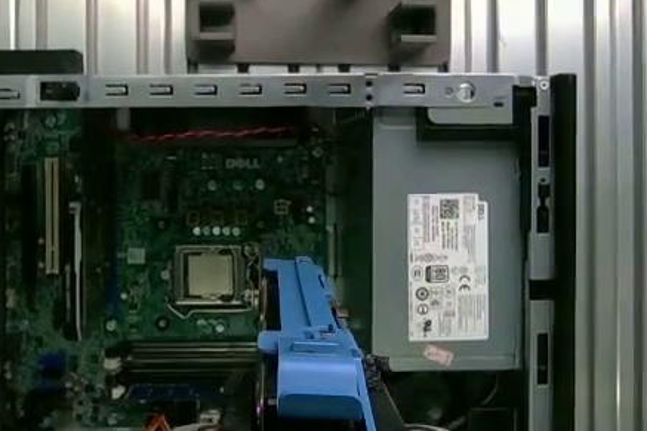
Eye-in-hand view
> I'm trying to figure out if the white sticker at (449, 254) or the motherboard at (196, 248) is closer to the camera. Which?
Looks like the white sticker.
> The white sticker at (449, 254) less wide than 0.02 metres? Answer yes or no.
no
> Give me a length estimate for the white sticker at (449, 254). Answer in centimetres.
Somewhere around 7.7 centimetres.
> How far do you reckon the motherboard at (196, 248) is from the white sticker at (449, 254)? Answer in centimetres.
Close to 20.0 centimetres.
